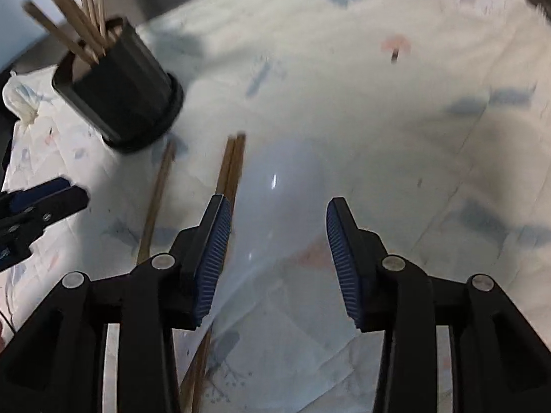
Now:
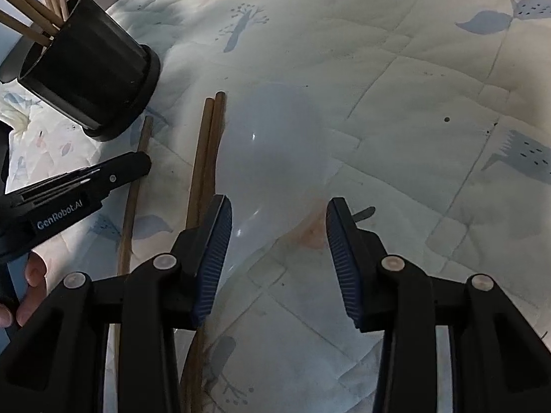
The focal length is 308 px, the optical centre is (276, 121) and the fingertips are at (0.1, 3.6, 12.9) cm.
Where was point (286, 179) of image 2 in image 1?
[291, 214]
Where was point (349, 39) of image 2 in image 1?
[352, 104]
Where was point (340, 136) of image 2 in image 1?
[337, 185]
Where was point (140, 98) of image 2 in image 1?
[164, 122]
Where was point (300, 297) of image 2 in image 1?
[294, 304]
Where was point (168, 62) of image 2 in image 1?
[191, 94]
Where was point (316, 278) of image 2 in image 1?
[308, 289]
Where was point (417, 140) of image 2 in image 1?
[395, 196]
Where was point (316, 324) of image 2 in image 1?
[304, 325]
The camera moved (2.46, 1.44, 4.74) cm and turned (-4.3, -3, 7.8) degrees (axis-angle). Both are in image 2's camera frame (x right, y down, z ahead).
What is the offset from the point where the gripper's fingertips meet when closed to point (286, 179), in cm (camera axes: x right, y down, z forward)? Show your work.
Match in image 1: (291, 214)
Lens distortion: small
Without the rotation = (291, 214) rotated by (4.3, 3, -7.8) degrees = (318, 186)
Shift in x = 318 − 286 = 32 px
Pixels from centre = 318 − 276 = 42 px
Depth = (focal length × move right − pixels from centre × move ahead) ÷ shift = (308 × 2.46 − 42 × 4.74) ÷ 32 = (757.68 − 199.08) ÷ 32 = 558.6 ÷ 32 = 17.5 cm
Right of the camera = (x − centre x) × depth ÷ focal length = (286 − 276) × 17.5 ÷ 308 = 0.6 cm
Down from the camera = (y − centre y) × depth ÷ focal length = (179 − 121) × 17.5 ÷ 308 = 3.3 cm
From the fingertips = (right, down, depth) − fingertips = (0.6, 3.3, 17.5) − (0.1, 3.6, 12.9) = (0.5, -0.3, 4.6) cm
If I closed now, would that point be between the fingertips? no
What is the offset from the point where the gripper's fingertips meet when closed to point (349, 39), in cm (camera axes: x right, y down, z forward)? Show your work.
Match in image 1: (352, 104)
Lens distortion: too large to triangulate
Depth by eye ≈ 20.1 cm
Right of the camera ≈ 5.0 cm
Down from the camera ≈ -5.6 cm
From the fingertips = (right, down, depth) − fingertips = (5.0, -5.6, 20.1) − (0.1, 3.6, 12.9) = (4.9, -9.2, 7.2) cm
If I closed now, would that point be between the fingertips? no
